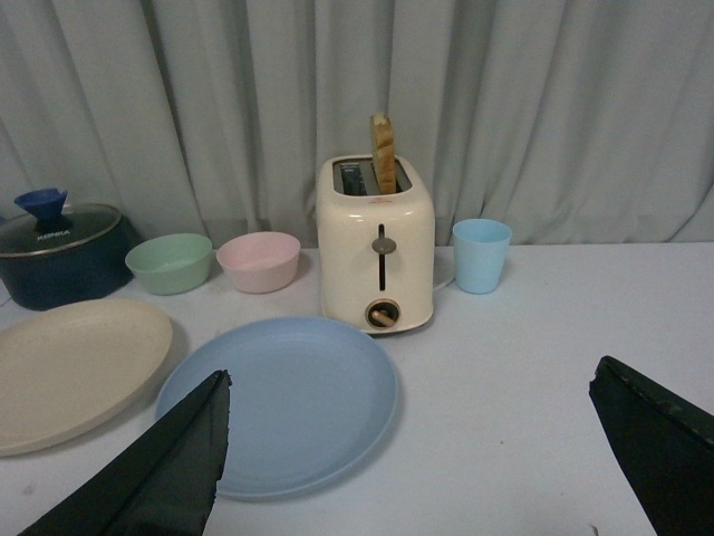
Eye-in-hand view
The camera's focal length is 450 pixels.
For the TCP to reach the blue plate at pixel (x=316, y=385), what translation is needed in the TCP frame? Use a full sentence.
Getting the fingertips onto the blue plate requires moving 5.1 centimeters to the left, 25.8 centimeters down and 26.1 centimeters forward.
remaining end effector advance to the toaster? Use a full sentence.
In the pointing direction, the distance still to close between the jaws and the toaster is 33.6 centimeters.
